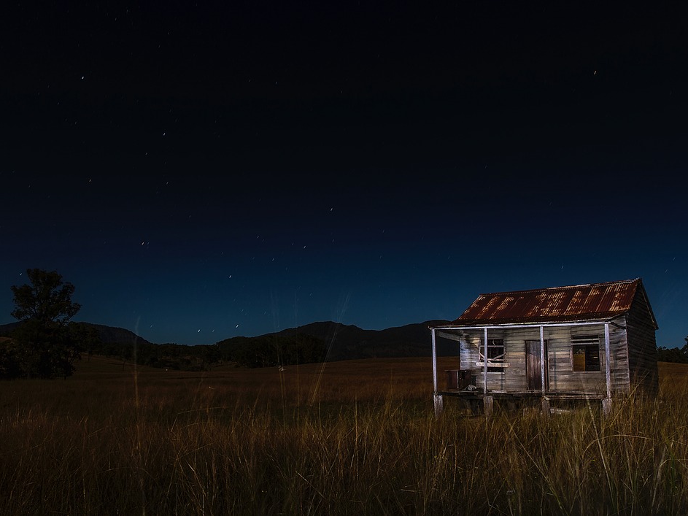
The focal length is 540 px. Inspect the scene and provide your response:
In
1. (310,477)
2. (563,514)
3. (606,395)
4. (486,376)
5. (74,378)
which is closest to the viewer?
(563,514)

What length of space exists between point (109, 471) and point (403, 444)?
8.46 feet

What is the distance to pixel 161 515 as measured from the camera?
3394mm

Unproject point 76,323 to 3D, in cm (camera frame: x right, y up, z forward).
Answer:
(-2120, -523, 4329)

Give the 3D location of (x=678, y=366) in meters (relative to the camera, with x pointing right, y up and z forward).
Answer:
(31.30, -10.21, 50.62)

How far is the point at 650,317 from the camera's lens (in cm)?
2271

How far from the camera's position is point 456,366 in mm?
56045

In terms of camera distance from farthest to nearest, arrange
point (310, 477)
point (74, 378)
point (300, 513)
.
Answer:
point (74, 378) → point (310, 477) → point (300, 513)

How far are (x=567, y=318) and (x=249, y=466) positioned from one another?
16.3 metres

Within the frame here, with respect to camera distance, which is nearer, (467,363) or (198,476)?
(198,476)

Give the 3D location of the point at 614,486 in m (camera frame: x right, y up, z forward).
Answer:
(1.57, -1.32, 3.13)

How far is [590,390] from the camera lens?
19.0m

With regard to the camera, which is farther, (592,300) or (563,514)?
(592,300)

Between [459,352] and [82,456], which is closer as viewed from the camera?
[82,456]

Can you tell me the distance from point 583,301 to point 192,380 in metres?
29.1

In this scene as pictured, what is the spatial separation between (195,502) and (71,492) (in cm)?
167

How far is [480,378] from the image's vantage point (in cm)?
2160

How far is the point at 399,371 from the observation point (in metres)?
57.0

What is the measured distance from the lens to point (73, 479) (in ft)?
15.2

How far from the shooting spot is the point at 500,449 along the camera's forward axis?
4.32m

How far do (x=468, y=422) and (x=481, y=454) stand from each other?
132 centimetres

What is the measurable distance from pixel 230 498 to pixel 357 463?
0.93 meters

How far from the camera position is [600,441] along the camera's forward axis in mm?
3471
